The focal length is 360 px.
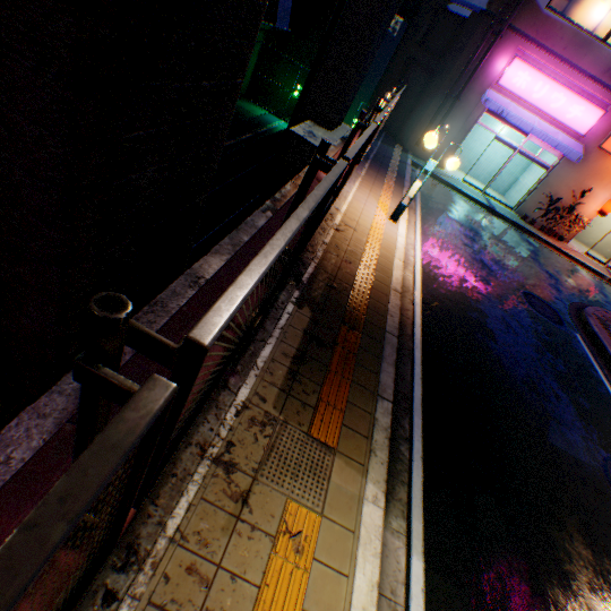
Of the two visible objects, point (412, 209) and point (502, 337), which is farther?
point (412, 209)

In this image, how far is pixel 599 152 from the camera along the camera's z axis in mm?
16849

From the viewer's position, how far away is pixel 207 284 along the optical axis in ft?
9.99

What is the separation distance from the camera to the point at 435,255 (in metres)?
9.82

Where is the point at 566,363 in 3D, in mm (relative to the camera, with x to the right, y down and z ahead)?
(5996, 1346, 8450)

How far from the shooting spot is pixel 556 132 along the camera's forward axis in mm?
16709

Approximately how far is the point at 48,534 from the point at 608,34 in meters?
21.8

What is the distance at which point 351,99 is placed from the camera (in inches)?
601

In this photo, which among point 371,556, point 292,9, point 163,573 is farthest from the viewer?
point 292,9

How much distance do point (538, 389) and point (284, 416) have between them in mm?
5681

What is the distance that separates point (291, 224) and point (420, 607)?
3.51 meters

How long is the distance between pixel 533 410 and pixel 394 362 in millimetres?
3098

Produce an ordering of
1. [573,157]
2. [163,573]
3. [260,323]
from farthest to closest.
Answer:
1. [573,157]
2. [260,323]
3. [163,573]

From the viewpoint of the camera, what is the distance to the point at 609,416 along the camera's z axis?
7456mm

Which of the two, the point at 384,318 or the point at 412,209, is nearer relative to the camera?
the point at 384,318

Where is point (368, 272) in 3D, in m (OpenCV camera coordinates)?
(1.17, -0.62, 6.83)

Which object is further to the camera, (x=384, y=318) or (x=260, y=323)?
(x=384, y=318)

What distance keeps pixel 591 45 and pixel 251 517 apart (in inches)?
817

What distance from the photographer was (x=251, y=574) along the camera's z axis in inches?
101

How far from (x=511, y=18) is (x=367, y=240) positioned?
14.0m

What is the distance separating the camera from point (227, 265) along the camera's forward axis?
11.0 feet

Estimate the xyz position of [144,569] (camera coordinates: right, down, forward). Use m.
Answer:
(-1.06, 1.73, 2.32)

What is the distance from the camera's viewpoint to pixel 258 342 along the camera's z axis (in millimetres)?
4239
